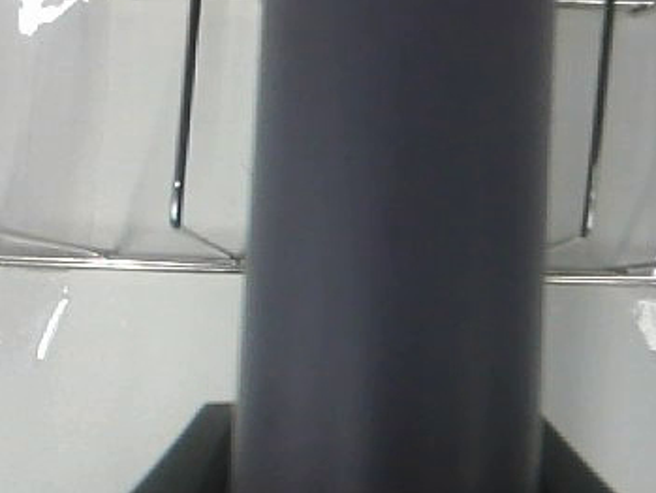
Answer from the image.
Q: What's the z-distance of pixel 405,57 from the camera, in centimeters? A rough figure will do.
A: It's roughly 8 cm from the lens.
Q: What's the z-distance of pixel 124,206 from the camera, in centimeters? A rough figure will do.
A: It's roughly 28 cm from the lens.
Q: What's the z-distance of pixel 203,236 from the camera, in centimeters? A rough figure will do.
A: It's roughly 28 cm from the lens.
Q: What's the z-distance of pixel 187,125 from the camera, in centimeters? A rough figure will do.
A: It's roughly 28 cm from the lens.
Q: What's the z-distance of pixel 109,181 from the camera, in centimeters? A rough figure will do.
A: It's roughly 28 cm from the lens.
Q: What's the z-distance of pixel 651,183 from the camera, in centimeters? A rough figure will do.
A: It's roughly 27 cm from the lens.
